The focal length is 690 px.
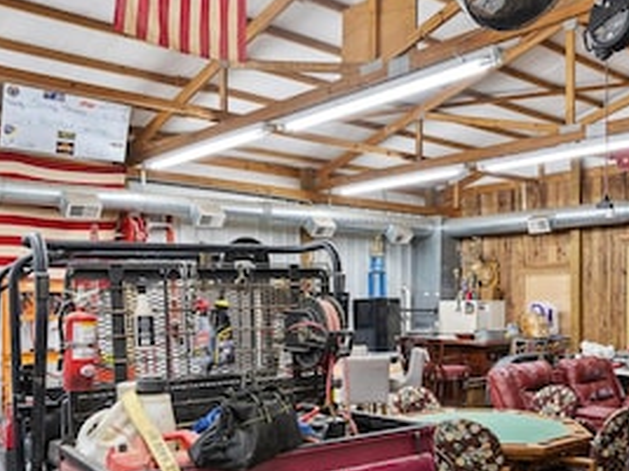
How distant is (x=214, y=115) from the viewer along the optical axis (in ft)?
24.8

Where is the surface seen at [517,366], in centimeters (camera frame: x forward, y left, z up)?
(622, -193, -124)

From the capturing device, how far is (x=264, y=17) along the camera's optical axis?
5947mm

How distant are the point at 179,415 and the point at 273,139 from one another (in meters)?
7.08

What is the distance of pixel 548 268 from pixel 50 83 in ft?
23.4

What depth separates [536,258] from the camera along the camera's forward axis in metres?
10.6

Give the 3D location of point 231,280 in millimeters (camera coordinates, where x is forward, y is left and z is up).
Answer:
(3640, 403, -241)

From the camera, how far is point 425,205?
39.8 feet

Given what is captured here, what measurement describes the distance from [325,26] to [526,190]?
5.50 meters

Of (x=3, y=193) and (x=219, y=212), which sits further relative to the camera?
(x=219, y=212)

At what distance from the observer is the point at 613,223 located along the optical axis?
364 inches

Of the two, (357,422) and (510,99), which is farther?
(510,99)

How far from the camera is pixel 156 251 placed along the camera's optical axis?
11.3ft

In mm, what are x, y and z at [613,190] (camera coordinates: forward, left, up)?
(9657, -4402, 660)

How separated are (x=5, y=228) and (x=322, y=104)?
13.5ft

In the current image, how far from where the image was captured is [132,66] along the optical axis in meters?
7.38

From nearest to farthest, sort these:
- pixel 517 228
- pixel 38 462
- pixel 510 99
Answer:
pixel 38 462, pixel 510 99, pixel 517 228

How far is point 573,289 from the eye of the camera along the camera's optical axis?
988 centimetres

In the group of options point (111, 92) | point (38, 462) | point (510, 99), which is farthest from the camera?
point (510, 99)

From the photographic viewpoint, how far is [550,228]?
9526mm

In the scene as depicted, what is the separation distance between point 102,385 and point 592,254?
8080mm

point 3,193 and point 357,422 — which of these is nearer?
point 357,422

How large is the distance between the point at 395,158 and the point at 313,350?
7.58 meters
